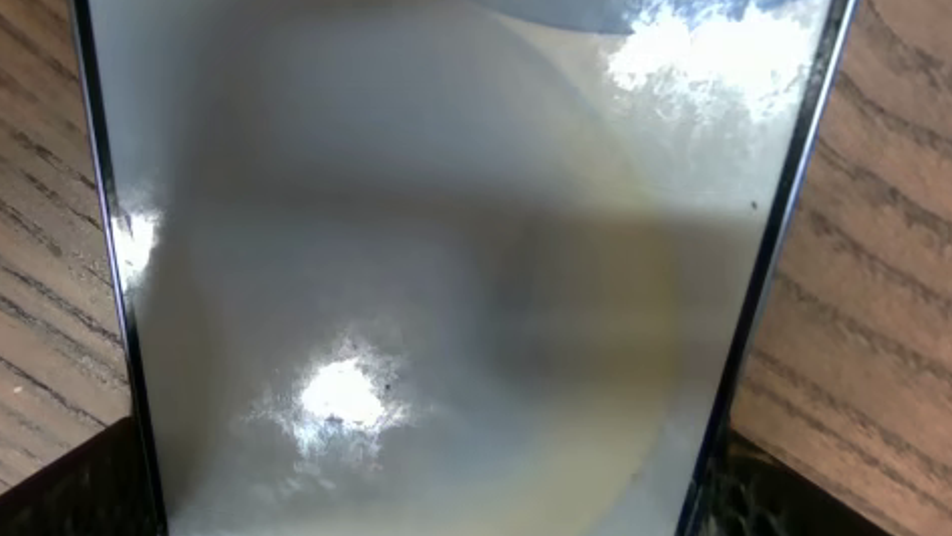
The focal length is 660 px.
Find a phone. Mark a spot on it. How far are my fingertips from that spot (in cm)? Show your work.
Where the fingertips would meet: pixel (428, 456), depth ≈ 9.5 cm
Phone: pixel (457, 73), depth ≈ 6.9 cm
Ahead = object depth - fingertip depth = 6.9 - 9.5 = -2.6 cm
Right of the fingertips ≈ 0.3 cm
Down from the fingertips ≈ -5.0 cm
Straight-line distance = sqrt(ahead^2 + right^2 + down^2) = sqrt((-2.6)^2 + 0.3^2 + (-5.0)^2) = 5.6 cm
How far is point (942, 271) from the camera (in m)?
0.083
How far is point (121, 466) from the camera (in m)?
0.081
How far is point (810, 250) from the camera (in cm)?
8.2
